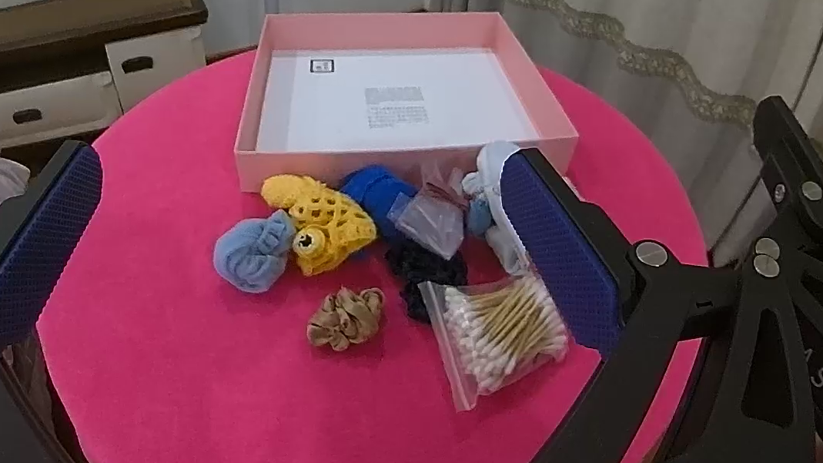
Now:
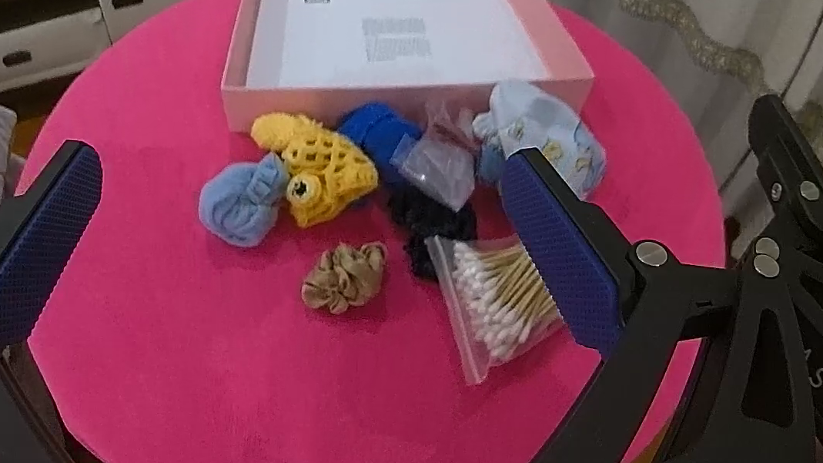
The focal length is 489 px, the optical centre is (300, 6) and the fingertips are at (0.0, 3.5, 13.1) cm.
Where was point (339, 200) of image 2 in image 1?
[341, 251]
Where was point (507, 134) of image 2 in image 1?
[492, 191]
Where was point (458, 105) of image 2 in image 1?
[450, 166]
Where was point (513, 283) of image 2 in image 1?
[499, 322]
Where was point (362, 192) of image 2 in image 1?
[362, 244]
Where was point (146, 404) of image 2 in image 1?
[160, 430]
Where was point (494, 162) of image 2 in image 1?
[482, 216]
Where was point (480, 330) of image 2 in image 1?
[469, 364]
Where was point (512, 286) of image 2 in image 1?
[498, 324]
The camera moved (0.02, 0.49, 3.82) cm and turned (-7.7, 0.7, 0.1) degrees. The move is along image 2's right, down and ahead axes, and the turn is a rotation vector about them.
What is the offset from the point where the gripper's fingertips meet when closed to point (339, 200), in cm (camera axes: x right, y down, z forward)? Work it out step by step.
Same point in image 1: (341, 251)
Lens distortion: too large to triangulate
Estimated depth ≈ 29.3 cm
Right of the camera ≈ 2.5 cm
Down from the camera ≈ 12.3 cm
Offset = (right, down, depth) - fingertips = (2.5, 12.3, 29.3) - (0.0, 3.5, 13.1) = (2.5, 8.8, 16.2) cm
Between the fingers? no
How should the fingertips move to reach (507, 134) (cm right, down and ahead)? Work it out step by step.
Same point in image 1: (492, 191)
Lens distortion: too large to triangulate
Estimated depth ≈ 28.0 cm
Right of the camera ≈ 13.0 cm
Down from the camera ≈ 8.0 cm
Offset = (right, down, depth) - fingertips = (13.0, 8.0, 28.0) - (0.0, 3.5, 13.1) = (13.0, 4.5, 14.9) cm
Between the fingers? no
